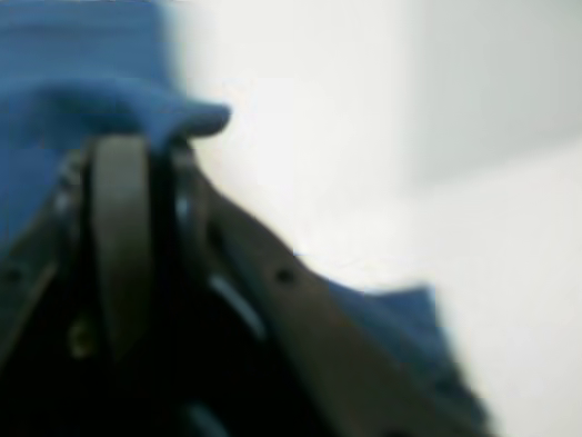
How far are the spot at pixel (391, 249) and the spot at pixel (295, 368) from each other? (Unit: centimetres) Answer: 13.6 centimeters
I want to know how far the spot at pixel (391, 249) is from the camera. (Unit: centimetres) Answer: 20.2 centimeters
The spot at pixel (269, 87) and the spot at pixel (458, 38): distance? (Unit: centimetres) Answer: 8.3 centimeters
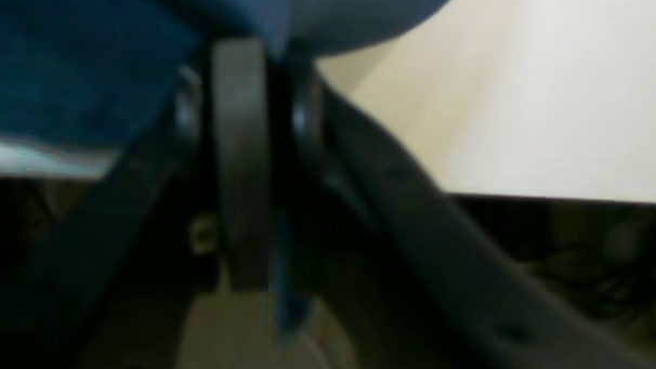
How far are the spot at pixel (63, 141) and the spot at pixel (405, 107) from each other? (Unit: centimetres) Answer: 10.3 centimeters
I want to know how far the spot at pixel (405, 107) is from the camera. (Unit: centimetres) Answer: 19.1 centimeters
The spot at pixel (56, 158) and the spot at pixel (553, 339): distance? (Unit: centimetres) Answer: 13.6 centimeters
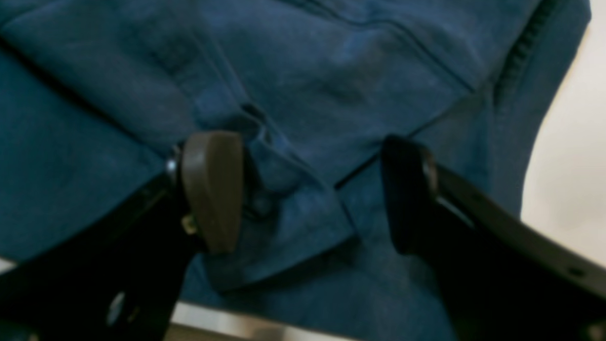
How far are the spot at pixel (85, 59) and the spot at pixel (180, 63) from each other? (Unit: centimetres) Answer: 3.0 centimeters
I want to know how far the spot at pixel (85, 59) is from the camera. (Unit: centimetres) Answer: 9.6 centimeters
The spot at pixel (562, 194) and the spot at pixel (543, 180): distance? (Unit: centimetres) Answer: 1.2 centimeters
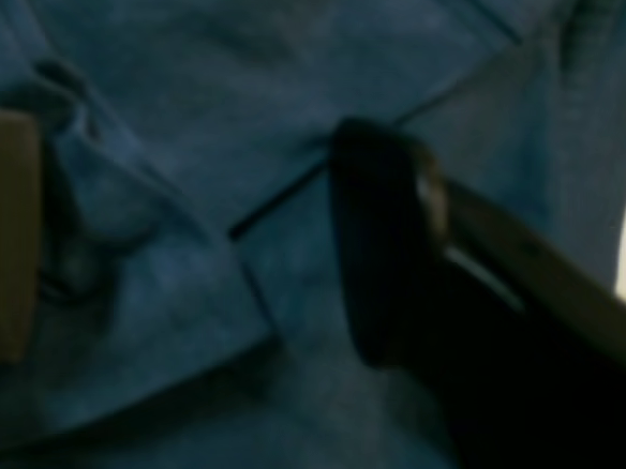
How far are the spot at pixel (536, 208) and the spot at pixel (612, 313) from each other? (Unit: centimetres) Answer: 5.6 centimeters
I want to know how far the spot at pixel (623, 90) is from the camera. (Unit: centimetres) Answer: 12.9 centimeters
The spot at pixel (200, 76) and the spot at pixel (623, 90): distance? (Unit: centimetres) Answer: 8.4 centimeters
